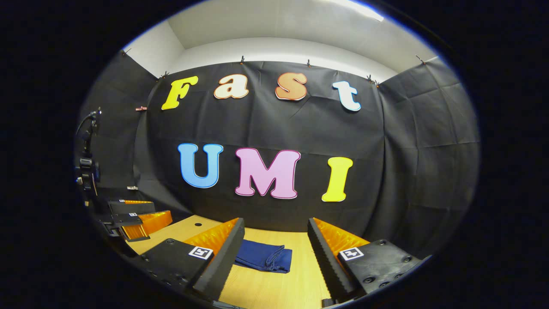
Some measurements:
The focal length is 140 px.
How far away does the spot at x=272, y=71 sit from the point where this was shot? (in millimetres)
It's about 792 mm away.
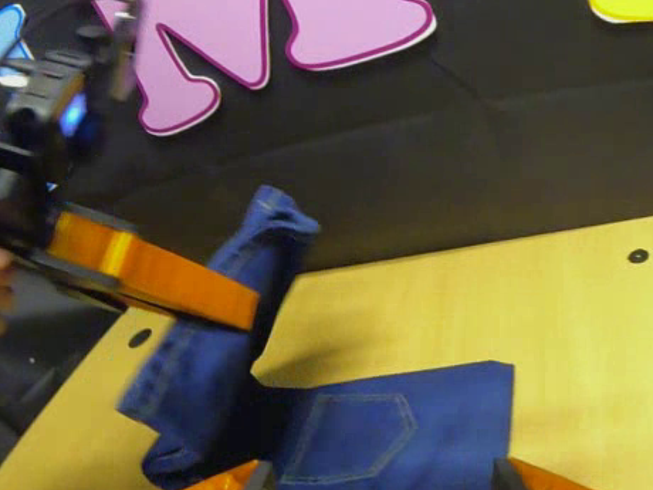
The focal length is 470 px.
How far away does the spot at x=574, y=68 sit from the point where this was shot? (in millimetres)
It's about 371 mm away.
